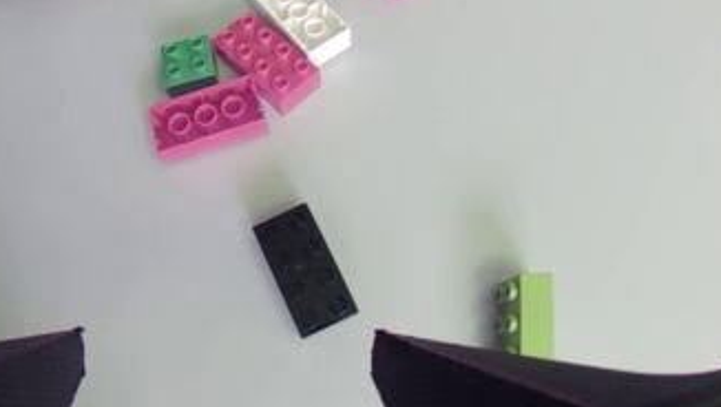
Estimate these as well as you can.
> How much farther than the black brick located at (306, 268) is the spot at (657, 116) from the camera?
Roughly 5.8 cm.
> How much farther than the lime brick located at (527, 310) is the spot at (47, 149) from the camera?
Roughly 4.5 cm.
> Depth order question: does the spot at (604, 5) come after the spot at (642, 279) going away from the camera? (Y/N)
Y.
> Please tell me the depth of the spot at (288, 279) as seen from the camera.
Roughly 24.8 cm.
